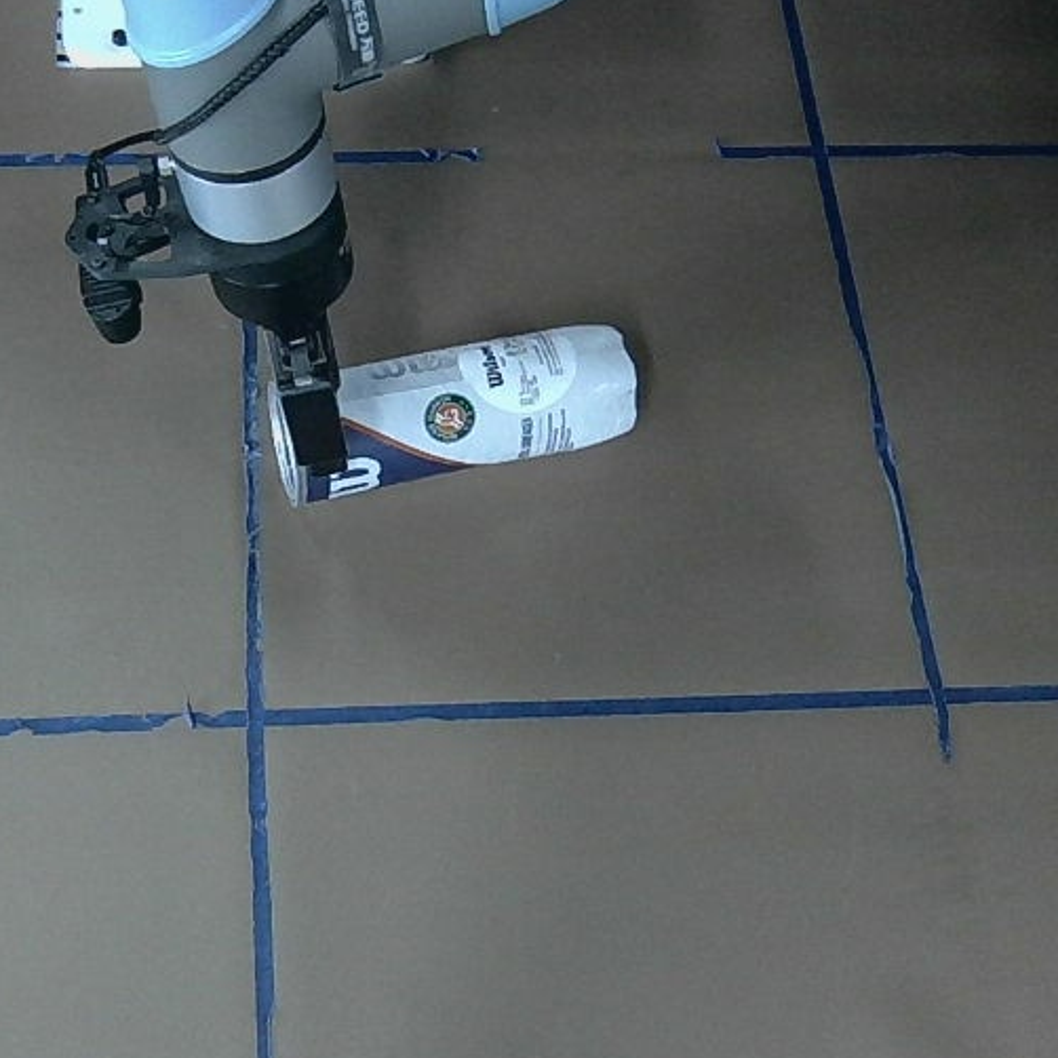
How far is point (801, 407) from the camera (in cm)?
93.0
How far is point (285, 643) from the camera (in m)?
0.850
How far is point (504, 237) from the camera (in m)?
0.977
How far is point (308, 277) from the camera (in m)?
0.720
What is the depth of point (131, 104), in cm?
101.2
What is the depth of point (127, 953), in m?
0.779
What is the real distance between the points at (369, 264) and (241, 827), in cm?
38.2
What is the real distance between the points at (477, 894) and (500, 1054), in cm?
8.3
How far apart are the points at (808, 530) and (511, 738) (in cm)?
23.2
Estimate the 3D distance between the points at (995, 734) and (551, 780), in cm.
26.5
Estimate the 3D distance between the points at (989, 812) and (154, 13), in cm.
62.4
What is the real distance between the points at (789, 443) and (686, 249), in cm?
15.4
